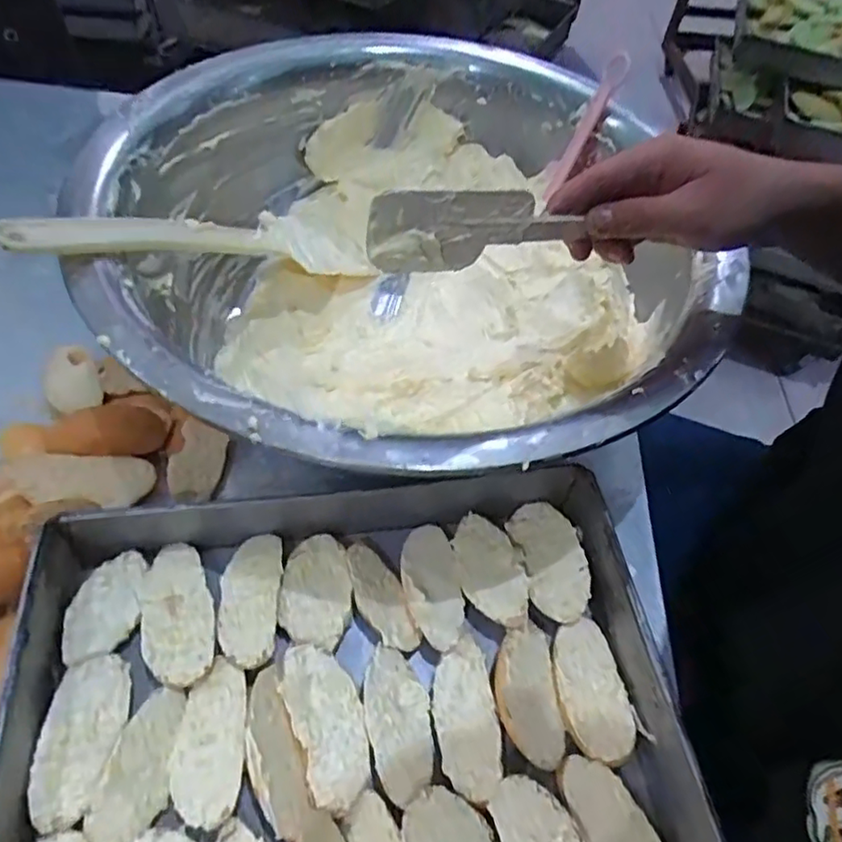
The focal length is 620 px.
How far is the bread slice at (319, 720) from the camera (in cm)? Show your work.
Edge pixels: (296, 645), (347, 811)
Physical size ≈ 10.5 cm
Size in the image = √((347 − 296)² + (811 − 645)²) = 174 px
Distance = focal length × physical size ÷ size in the image = 620 × 10.5 ÷ 174 = 37.4 cm
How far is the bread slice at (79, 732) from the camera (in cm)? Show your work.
Edge pixels: (116, 654), (35, 829)
Physical size ≈ 11.0 cm
Size in the image = √((116 − 35)² + (829 − 654)²) = 193 px
Distance = focal length × physical size ÷ size in the image = 620 × 11.0 ÷ 193 = 35.3 cm
